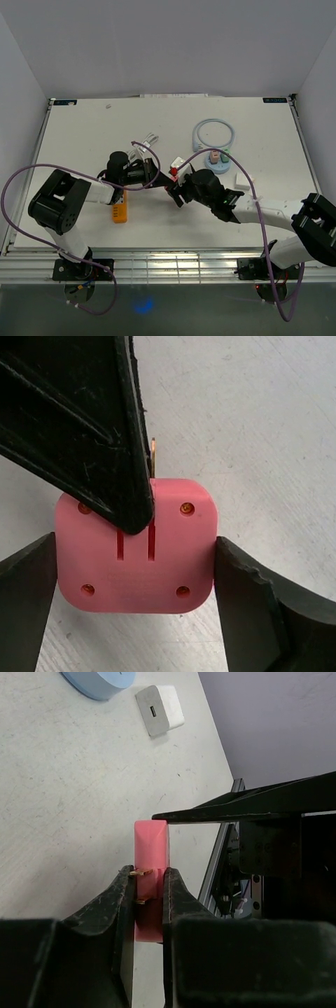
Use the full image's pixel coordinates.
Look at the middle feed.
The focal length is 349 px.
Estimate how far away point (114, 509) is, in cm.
12.9
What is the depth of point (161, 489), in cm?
13.8
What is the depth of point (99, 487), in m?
0.126
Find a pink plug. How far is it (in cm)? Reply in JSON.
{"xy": [137, 545], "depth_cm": 14.1}
